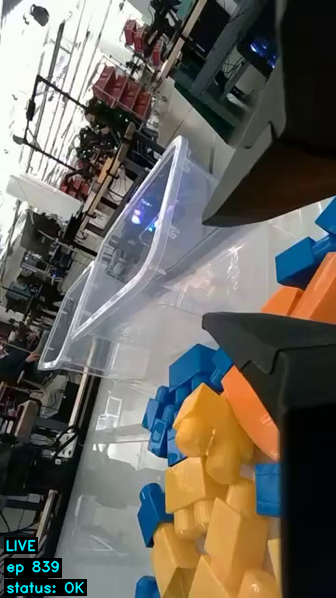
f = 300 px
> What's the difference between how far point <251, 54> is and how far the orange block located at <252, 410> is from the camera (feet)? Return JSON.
{"estimate_ft": 7.1}
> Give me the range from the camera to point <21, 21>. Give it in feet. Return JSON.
{"estimate_ft": 12.4}
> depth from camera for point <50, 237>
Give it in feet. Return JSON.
{"estimate_ft": 11.3}
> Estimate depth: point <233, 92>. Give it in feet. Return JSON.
{"estimate_ft": 10.6}
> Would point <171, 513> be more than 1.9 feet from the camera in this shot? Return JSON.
{"estimate": false}
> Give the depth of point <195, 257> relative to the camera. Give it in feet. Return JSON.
{"estimate_ft": 0.9}
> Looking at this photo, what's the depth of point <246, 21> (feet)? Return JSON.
{"estimate_ft": 7.2}
